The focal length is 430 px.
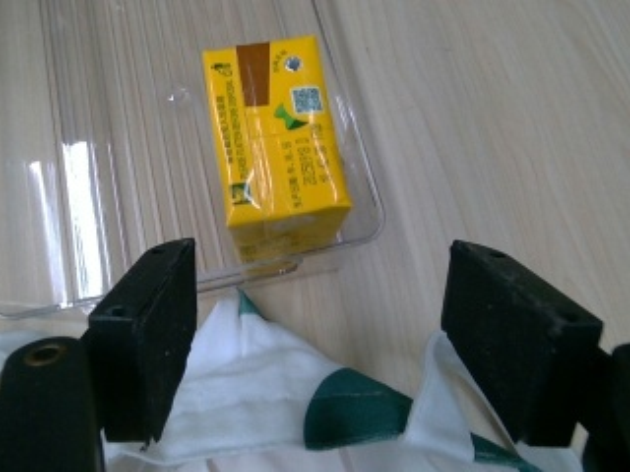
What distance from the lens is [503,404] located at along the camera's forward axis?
8.1 centimetres

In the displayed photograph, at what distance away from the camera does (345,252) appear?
0.815ft

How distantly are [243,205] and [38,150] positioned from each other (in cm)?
18.8

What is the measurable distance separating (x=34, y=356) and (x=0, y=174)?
0.24 metres

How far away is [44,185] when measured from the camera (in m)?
0.24

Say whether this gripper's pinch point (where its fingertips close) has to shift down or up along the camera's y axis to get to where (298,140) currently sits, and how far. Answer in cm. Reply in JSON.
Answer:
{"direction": "up", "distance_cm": 3.7}

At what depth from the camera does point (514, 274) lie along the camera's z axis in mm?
84

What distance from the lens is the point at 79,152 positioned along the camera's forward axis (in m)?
0.24

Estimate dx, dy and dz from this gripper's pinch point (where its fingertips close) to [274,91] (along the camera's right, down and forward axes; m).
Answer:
(-0.013, -0.054, 0.027)

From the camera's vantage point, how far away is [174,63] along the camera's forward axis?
26.6cm

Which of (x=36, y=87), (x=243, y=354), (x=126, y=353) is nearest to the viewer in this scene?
(x=126, y=353)

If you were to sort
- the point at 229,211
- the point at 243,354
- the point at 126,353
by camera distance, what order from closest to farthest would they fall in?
the point at 126,353 → the point at 229,211 → the point at 243,354

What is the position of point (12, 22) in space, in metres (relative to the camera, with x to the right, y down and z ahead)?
(-0.198, -0.140, 0.262)

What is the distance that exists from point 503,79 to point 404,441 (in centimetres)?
24.1

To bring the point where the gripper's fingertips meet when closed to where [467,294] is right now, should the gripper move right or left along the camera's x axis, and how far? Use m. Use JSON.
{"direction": "right", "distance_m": 0.033}

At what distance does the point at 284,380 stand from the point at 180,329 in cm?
10.8

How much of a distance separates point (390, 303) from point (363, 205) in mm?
59

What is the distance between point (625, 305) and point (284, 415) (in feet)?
0.71

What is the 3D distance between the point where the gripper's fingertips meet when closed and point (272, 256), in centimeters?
6.6

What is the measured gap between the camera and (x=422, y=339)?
242 millimetres

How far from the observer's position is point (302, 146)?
13.6cm

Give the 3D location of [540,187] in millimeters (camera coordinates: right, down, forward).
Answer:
(137, -30, 274)

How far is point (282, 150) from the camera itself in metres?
0.14

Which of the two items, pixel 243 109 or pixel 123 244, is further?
pixel 123 244

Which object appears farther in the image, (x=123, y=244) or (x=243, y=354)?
(x=123, y=244)

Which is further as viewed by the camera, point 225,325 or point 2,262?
point 2,262

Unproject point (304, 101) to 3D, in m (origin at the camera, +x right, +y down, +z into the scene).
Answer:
(-0.004, -0.044, 0.140)
